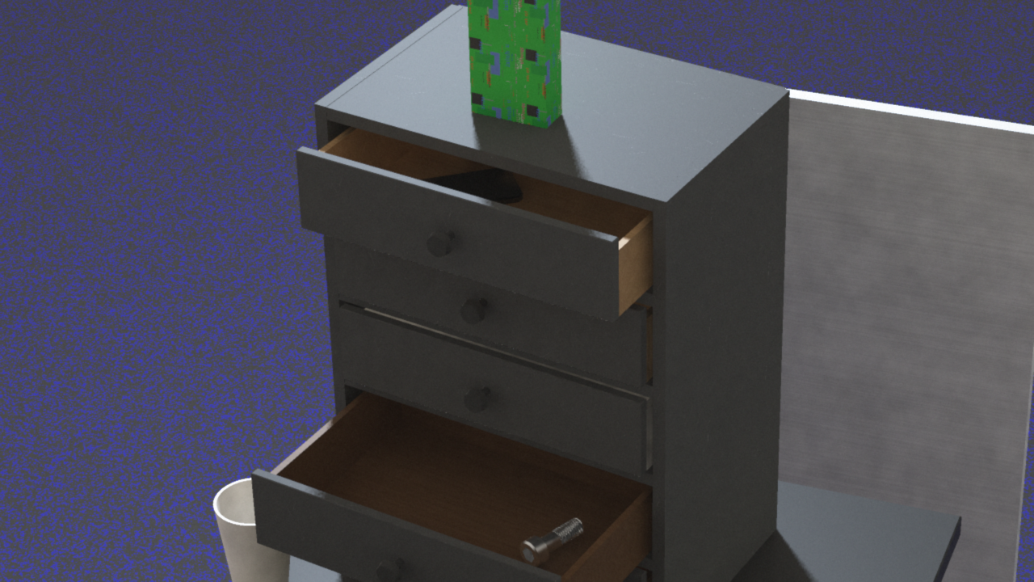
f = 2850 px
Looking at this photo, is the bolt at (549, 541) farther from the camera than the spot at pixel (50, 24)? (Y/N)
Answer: N
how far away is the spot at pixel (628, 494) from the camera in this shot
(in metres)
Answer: 3.18 metres
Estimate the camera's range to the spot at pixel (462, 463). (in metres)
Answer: 3.24 metres
